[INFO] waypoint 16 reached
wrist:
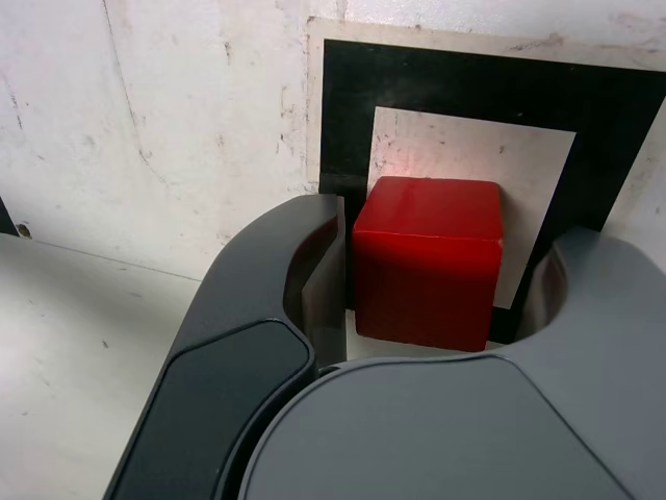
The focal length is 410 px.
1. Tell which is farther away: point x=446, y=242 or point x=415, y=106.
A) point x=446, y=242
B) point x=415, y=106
B
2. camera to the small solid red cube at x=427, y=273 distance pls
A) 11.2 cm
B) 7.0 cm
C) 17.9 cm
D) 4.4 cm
A
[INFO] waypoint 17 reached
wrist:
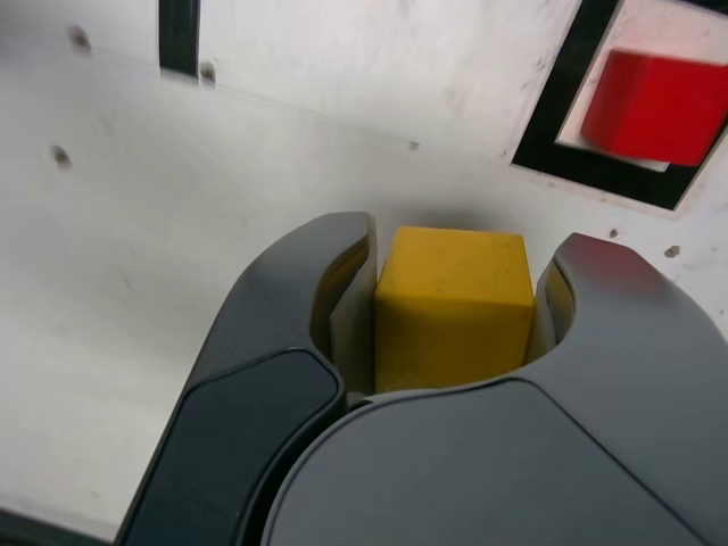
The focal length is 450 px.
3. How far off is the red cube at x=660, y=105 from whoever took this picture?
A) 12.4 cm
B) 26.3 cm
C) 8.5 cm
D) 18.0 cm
D
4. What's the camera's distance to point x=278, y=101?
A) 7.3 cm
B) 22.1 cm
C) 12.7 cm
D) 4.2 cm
B
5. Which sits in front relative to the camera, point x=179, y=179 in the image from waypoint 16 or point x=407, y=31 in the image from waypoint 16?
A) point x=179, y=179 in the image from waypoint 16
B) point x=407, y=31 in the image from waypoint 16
B
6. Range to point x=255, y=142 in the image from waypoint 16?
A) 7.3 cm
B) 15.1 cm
B
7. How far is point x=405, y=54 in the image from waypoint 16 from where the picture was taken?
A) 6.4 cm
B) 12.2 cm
B
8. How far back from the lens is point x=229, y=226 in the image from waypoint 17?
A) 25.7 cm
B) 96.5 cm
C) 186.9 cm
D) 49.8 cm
A
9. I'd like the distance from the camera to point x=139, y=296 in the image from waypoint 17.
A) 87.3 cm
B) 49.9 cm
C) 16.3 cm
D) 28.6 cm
D
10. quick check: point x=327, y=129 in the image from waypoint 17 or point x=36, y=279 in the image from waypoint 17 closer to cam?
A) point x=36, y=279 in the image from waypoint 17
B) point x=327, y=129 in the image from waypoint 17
B
